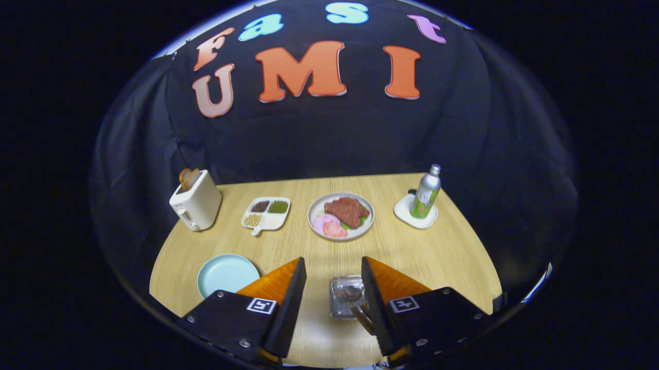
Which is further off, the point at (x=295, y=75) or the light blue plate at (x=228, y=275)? point at (x=295, y=75)
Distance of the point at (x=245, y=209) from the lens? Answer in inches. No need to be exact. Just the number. 23
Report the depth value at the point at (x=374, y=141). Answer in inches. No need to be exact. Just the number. 26
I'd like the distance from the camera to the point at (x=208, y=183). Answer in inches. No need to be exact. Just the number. 20
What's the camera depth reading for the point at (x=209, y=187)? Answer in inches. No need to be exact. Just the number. 21
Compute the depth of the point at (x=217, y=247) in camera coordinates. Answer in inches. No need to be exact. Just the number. 17
